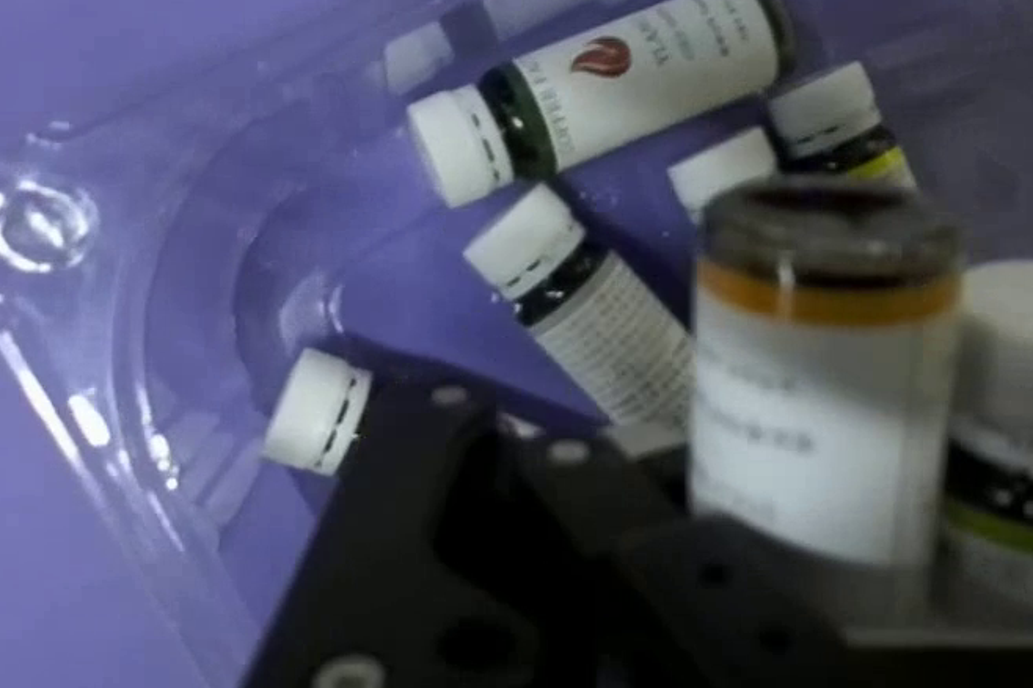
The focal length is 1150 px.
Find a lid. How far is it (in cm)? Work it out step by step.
Location: (454, 129)
Edges: (438, 93), (483, 195)
Size in the image = sqrt((483 - 438)^2 + (195 - 93)^2) = 111 px
Real size ≈ 2.1 cm
Distance = focal length * real size / size in the image = 1150 * 2.1 / 111 = 21.8 cm
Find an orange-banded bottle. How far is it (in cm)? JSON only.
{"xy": [831, 252], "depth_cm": 10.5}
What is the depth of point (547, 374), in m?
0.246
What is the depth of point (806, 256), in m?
0.105
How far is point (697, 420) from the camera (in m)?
0.116
